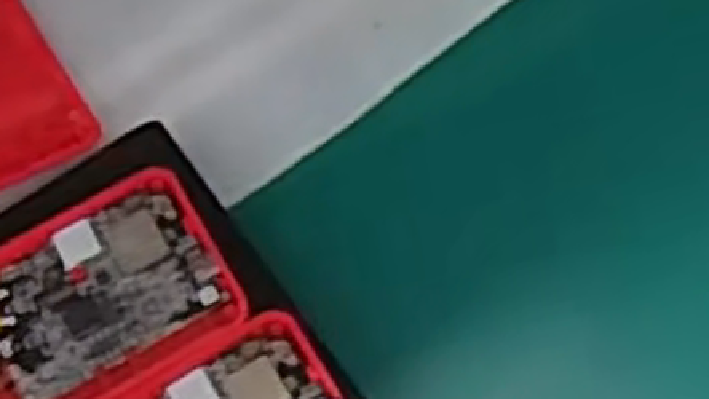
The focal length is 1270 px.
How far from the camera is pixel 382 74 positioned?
0.44m

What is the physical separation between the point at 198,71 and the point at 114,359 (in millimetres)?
112

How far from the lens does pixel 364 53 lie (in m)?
0.44

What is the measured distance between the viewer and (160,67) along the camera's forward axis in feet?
1.48

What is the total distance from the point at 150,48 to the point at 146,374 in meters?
0.13

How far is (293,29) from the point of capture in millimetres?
453

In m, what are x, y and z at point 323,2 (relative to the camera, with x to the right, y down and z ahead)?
(-0.011, -0.071, 0.455)

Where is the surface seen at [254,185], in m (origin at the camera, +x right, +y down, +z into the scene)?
(-0.033, -0.005, 0.432)

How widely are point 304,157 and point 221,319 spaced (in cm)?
7.0

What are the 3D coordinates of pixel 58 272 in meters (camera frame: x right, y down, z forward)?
(-0.092, 0.022, 0.405)

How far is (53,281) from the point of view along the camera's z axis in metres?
0.40

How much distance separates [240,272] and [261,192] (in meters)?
0.03

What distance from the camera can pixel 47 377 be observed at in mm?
391

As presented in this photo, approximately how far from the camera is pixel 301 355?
38.4 centimetres

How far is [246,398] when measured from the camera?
381mm

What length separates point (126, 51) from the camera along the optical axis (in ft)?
1.50
